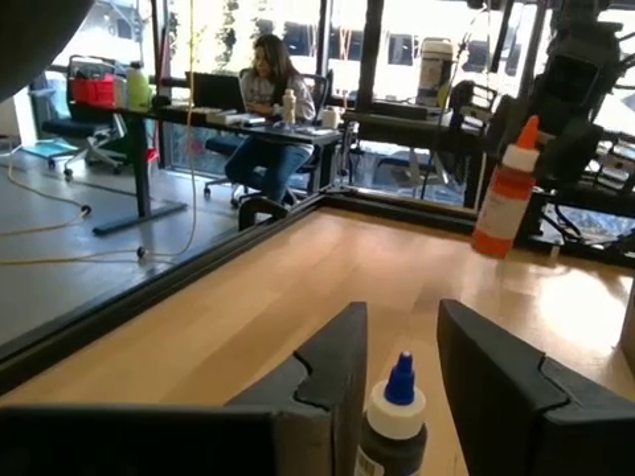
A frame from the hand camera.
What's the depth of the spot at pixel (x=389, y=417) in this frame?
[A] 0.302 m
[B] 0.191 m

B

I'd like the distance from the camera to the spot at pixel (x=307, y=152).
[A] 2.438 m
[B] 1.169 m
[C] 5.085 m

A

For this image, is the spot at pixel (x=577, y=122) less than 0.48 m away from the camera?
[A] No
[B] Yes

B

